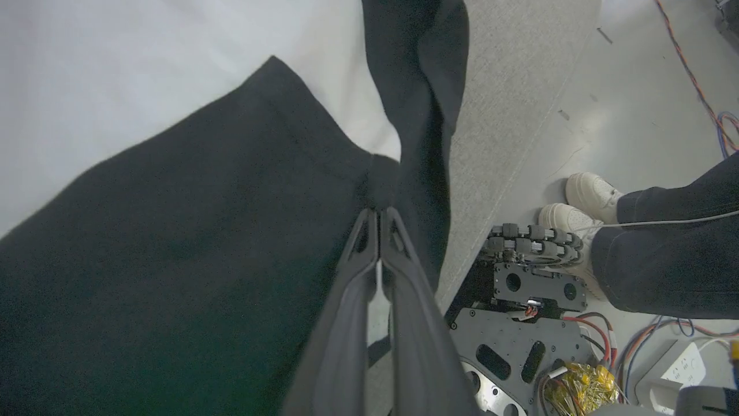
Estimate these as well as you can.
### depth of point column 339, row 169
149 millimeters.

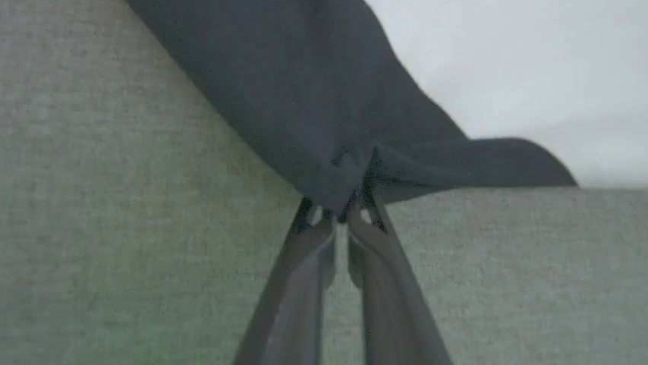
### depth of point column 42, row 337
112 millimeters.

